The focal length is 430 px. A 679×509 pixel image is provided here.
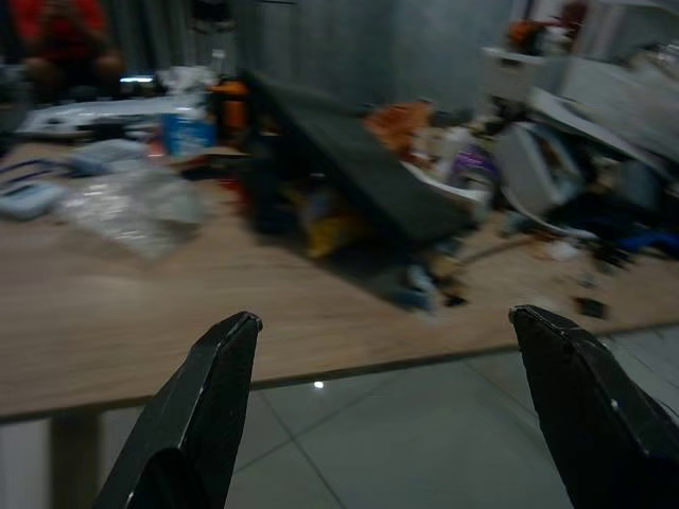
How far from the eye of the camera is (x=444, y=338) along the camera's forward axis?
1.049ft

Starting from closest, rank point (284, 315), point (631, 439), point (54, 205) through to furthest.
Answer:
point (631, 439) → point (284, 315) → point (54, 205)

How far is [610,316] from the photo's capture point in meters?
0.362

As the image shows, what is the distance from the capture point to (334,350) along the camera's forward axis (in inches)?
11.90

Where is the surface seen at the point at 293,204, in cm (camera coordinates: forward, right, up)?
(43.8, -5.0, 5.2)

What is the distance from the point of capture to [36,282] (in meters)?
0.345

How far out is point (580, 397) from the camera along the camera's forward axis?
0.080m

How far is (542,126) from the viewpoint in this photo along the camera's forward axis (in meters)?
0.512

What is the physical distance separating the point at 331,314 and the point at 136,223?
0.686 feet

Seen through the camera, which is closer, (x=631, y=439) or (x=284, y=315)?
(x=631, y=439)

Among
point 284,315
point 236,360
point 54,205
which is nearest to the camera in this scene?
point 236,360

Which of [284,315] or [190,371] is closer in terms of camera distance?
[190,371]

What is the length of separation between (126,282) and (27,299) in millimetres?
69

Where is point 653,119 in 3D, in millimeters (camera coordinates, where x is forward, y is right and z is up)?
(471, 342, 149)

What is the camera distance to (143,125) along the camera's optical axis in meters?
0.701

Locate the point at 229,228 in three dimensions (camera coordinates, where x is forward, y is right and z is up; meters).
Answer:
(0.442, -0.115, 0.027)

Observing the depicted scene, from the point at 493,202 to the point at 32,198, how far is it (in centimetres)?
51.0

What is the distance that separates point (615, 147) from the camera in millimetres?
475

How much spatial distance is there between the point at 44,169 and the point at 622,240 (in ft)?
2.271

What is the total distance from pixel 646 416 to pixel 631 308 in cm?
37.3

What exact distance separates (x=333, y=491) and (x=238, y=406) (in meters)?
0.960

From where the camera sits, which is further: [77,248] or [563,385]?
[77,248]

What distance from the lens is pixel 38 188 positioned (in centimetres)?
45.7
